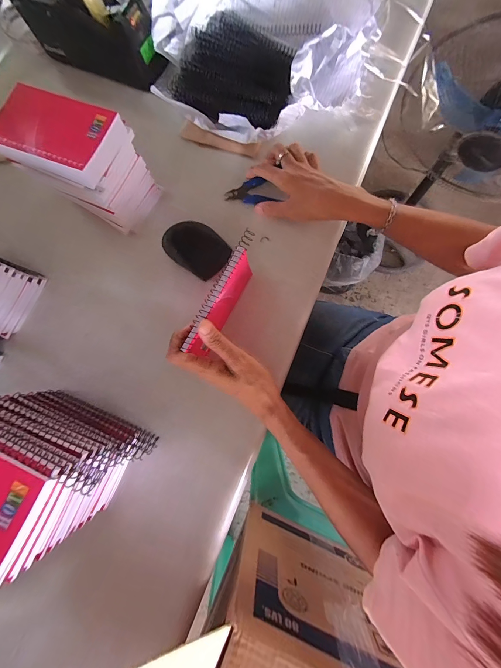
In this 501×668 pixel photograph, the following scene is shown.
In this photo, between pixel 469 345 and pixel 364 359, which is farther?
pixel 364 359

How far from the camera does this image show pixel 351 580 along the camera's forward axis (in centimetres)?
44.7

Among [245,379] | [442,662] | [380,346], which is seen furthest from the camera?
[380,346]

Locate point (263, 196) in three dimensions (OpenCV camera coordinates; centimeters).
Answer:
(1.9, -20.0, 40.4)

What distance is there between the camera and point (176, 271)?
405 mm

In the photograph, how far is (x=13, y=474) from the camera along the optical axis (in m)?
0.231

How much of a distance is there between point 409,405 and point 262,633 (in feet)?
0.882

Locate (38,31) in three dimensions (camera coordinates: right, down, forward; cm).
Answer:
(-32.1, -46.0, 42.8)

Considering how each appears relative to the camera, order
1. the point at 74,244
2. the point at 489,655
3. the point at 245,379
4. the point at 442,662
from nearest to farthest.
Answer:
the point at 489,655 < the point at 442,662 < the point at 245,379 < the point at 74,244

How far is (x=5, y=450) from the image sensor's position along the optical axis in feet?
0.797

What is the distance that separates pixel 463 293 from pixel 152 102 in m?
0.518

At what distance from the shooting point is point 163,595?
350mm

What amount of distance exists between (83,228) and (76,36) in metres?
0.279

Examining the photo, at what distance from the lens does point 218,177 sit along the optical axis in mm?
421

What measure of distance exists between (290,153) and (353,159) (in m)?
0.137

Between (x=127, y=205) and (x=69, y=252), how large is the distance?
0.431ft

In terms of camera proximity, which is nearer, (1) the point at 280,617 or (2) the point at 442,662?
(2) the point at 442,662

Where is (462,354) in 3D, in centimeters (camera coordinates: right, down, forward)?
(17.0, 1.6, 22.4)

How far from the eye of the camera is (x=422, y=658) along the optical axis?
205 mm

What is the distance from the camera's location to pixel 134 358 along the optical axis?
0.394 meters

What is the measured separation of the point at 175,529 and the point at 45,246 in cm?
42.8

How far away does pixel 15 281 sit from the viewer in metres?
0.384

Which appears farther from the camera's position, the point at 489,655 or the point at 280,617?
the point at 280,617
